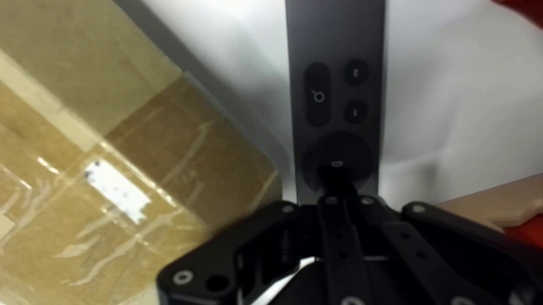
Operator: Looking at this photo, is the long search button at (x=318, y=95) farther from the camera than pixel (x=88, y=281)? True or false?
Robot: true
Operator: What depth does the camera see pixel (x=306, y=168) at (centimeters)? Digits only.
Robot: 17.5
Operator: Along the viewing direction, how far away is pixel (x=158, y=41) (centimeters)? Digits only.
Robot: 15.5
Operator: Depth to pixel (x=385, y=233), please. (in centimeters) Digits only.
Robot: 9.8
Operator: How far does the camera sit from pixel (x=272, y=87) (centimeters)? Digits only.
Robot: 16.3
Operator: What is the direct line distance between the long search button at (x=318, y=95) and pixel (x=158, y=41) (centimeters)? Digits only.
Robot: 8.4
